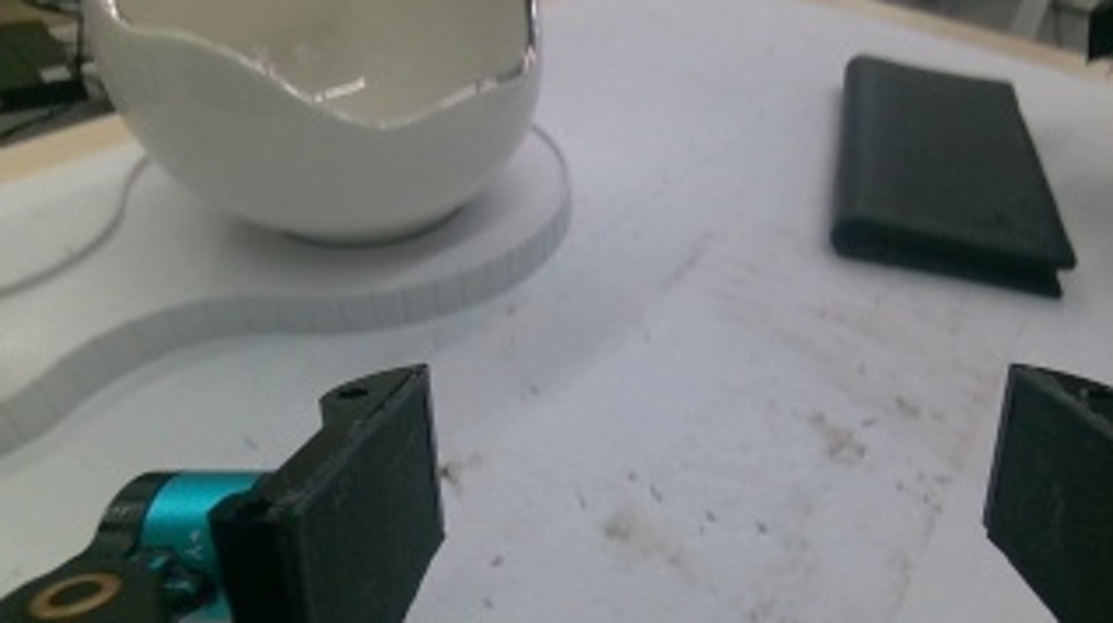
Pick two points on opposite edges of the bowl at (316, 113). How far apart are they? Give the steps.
True size ≈ 12.0 cm
Opposite edges: (120, 113), (530, 113)
Size in the image = 530 − 120 = 410 px
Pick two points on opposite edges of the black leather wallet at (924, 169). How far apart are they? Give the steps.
True size ≈ 9.2 cm
Opposite edges: (840, 153), (1050, 193)
Size in the image = √((1050 − 840)² + (193 − 153)²) = 214 px
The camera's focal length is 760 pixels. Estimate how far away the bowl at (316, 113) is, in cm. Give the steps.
Distance = focal length × true size ÷ size in the image = 760 × 12.0 ÷ 410 = 22.2 cm
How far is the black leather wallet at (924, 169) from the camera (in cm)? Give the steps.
Distance = focal length × true size ÷ size in the image = 760 × 9.2 ÷ 214 = 32.7 cm
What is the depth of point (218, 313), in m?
0.241
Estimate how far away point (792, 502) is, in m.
0.215
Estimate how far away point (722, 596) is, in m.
0.191
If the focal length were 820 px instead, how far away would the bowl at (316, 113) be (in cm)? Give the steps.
Distance = focal length × true size ÷ size in the image = 820 × 12.0 ÷ 410 = 24.0 cm
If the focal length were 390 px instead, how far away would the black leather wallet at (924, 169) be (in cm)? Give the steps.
Distance = focal length × true size ÷ size in the image = 390 × 9.2 ÷ 214 = 16.8 cm
